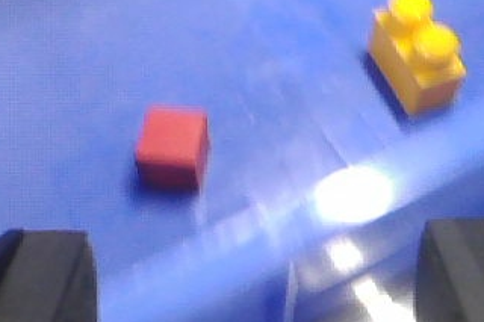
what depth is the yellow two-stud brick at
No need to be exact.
17 in.
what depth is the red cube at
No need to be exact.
16 in.
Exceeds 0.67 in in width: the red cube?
Yes.
